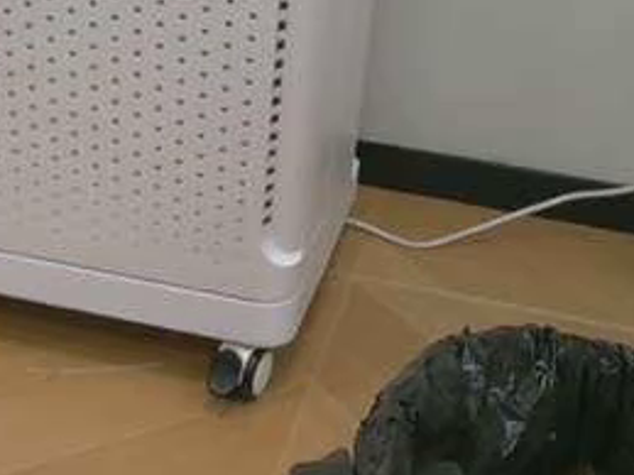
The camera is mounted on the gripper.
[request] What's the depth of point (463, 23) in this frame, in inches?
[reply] 45.0 inches
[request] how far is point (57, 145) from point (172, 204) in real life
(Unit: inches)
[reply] 4.0 inches
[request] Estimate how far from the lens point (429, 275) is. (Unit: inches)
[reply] 41.8 inches
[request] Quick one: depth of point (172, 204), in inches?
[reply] 30.0 inches
